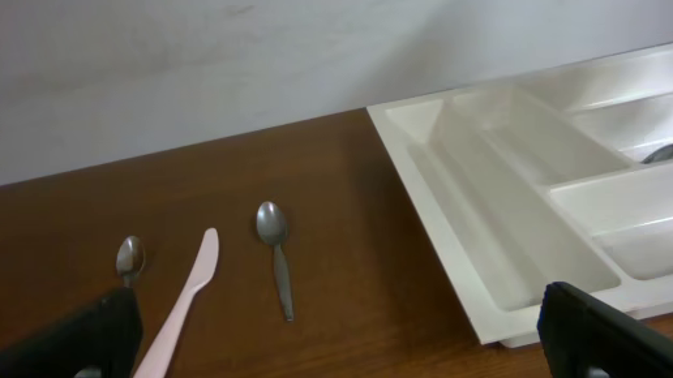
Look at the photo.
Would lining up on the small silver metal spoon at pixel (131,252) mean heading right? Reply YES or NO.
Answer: NO.
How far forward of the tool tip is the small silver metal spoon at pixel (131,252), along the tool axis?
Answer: 24.6cm.
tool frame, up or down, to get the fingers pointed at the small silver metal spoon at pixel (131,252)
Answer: Down.
